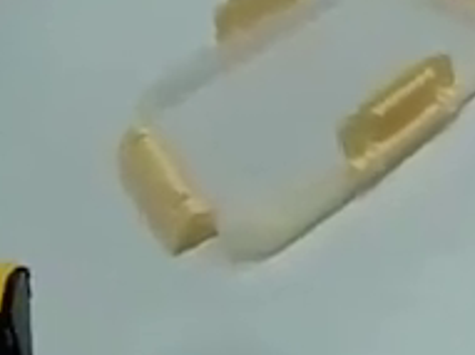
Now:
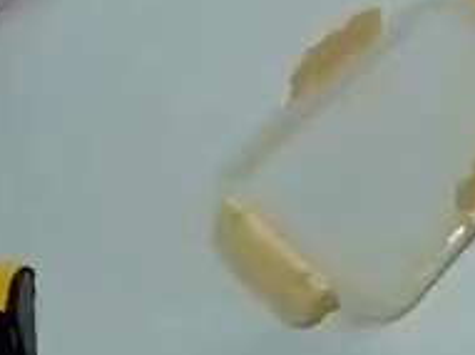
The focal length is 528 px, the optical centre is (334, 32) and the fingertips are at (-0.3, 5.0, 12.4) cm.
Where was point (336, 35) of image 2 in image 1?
out of view
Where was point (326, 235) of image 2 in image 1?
[218, 168]
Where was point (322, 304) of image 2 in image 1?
[195, 227]
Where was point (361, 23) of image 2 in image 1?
out of view
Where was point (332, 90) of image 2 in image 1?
[258, 40]
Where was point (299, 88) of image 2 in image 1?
[224, 30]
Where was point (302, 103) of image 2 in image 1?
[227, 46]
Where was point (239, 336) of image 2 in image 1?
[123, 257]
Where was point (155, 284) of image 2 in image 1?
[60, 198]
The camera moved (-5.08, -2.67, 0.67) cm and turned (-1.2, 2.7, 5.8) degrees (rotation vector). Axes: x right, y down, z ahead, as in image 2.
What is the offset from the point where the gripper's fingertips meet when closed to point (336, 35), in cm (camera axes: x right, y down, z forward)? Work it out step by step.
Match in image 1: out of view, so can't triangulate
Depth by eye ≈ 25.2 cm
Right of the camera = (x − centre x) × depth / focal length = (336 − 334) × 25.2 / 528 = 0.1 cm
Down from the camera = (y − centre y) × depth / focal length = (35 − 32) × 25.2 / 528 = 0.1 cm
From the fingertips = (right, down, depth) − fingertips = (0.1, 0.1, 25.2) − (-0.3, 5.0, 12.4) = (0.4, -4.9, 12.8) cm
Between the fingers? no
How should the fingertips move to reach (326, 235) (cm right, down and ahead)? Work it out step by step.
Match in image 1: (218, 168)
Lens distortion: large, but it has little effect on this depth
With the camera's turn undone = (218, 168) rotated by (1.2, -2.7, -5.8) degrees = (206, 170)
Shift in x = 206 − 326 = -120 px
Pixels from centre = 206 − 334 = -128 px
Depth = (focal length × move right − pixels from centre × move ahead) / shift = (528 × (-5.08) − (-128) × 0.67) / (-120) = (-2682.24 − (-85.76)) / (-120) = -2596.48 / (-120) = 21.6 cm
Right of the camera ≈ -0.3 cm
Down from the camera ≈ 8.8 cm
From the fingertips = (right, down, depth) − fingertips = (-0.3, 8.8, 21.6) − (-0.3, 5.0, 12.4) = (0.0, 3.8, 9.2) cm
Between the fingers? no
